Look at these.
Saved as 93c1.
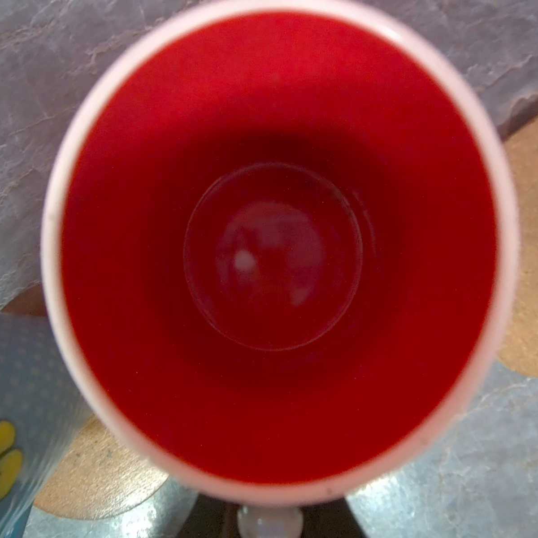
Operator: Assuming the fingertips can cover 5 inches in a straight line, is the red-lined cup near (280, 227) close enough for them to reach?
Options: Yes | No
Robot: Yes
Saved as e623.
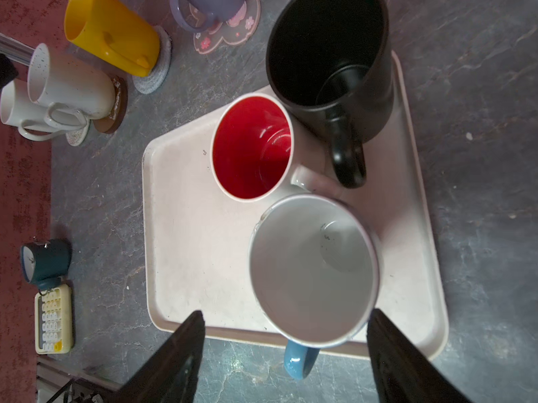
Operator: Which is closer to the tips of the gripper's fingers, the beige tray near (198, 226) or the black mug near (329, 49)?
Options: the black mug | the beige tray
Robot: the black mug
